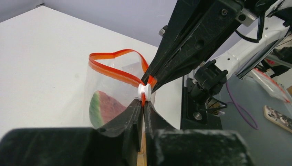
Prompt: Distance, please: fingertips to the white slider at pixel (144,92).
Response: 0.017m

